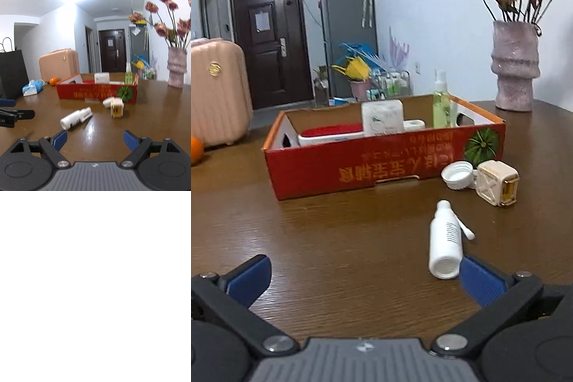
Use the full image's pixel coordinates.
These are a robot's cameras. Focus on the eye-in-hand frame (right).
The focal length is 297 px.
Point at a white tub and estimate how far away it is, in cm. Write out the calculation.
Pixel: (382, 118)
Edges: (361, 119), (403, 115)
Apparent size = sqrt((403 - 361)**2 + (119 - 115)**2) = 42 px
True size ~ 6.3 cm
Depth = focal length * true size / apparent size = 297 * 6.3 / 42 = 44.5 cm
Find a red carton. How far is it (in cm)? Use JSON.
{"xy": [382, 168], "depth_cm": 37.0}
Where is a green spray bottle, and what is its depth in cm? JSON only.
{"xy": [439, 106], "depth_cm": 49.1}
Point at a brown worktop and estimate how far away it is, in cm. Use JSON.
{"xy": [328, 236], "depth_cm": 29.8}
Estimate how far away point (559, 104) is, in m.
0.741
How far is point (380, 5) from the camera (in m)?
2.500
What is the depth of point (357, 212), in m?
0.334
